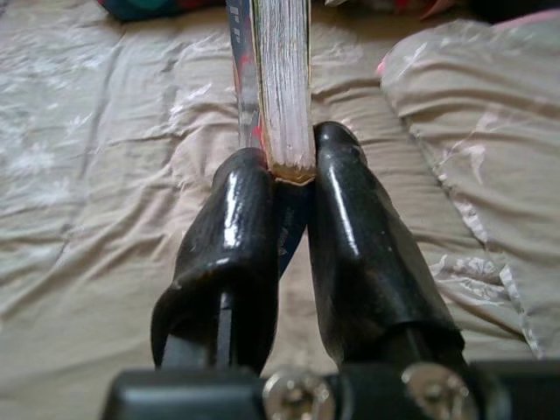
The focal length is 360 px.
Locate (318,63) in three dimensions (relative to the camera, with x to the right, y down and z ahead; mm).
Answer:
(89, -317, 777)

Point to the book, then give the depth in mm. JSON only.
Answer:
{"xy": [280, 79], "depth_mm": 82}

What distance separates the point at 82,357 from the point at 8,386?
0.239 feet

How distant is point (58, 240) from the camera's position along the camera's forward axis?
487 mm

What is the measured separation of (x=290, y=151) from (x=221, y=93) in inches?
26.94

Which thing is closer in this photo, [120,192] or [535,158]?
[535,158]

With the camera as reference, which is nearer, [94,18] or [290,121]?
[290,121]

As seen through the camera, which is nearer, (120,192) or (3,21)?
(120,192)

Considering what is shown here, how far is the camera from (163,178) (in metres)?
0.562

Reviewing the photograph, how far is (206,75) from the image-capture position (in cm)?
76.1

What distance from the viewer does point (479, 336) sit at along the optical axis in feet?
1.234

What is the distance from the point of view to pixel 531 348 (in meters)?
0.356

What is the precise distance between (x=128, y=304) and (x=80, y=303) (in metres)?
0.060

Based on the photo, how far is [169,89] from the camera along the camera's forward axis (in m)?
0.733

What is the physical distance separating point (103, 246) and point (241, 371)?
0.482m

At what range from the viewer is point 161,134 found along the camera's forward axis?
0.639 meters

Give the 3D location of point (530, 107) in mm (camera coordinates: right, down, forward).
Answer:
(345, -134, 471)

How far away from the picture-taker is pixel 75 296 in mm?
430
